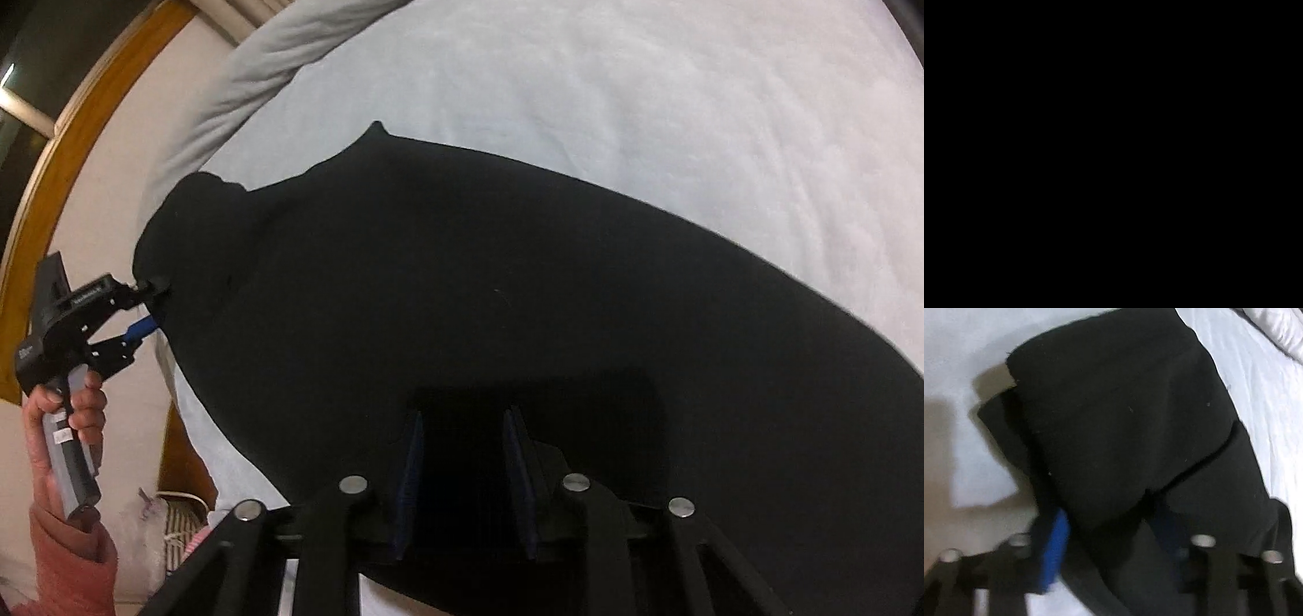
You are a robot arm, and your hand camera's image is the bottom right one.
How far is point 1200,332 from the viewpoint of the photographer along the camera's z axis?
26.5 centimetres

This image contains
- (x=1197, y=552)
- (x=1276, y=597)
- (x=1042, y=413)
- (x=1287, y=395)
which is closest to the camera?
(x=1276, y=597)

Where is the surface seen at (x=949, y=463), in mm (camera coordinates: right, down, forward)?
(-99, 3, 120)

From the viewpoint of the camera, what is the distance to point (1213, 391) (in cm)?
13.5

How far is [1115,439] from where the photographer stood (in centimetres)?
10.9

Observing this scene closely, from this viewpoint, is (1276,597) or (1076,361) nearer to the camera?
(1276,597)

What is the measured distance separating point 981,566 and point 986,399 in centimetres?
10.4

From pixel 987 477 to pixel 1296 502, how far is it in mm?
461

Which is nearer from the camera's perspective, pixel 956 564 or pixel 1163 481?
pixel 956 564

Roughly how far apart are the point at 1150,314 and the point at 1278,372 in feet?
1.569

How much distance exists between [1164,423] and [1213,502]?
0.058 meters

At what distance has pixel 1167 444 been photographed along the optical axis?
0.120 metres

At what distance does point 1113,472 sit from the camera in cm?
10.9

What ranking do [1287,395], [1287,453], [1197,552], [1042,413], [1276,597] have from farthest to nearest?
[1287,395] → [1287,453] → [1042,413] → [1197,552] → [1276,597]

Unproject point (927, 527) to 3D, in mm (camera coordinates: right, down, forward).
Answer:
(-111, 43, 108)

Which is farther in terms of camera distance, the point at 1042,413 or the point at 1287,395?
the point at 1287,395

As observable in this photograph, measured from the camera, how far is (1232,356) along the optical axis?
0.303 m

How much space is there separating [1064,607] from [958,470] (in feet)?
0.368

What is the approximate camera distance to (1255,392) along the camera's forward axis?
320mm

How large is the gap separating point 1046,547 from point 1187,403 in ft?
0.337

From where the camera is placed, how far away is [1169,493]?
12.2 centimetres

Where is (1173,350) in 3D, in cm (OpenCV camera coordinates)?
(3.4, -6.2, 12.2)

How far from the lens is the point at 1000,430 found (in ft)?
0.396
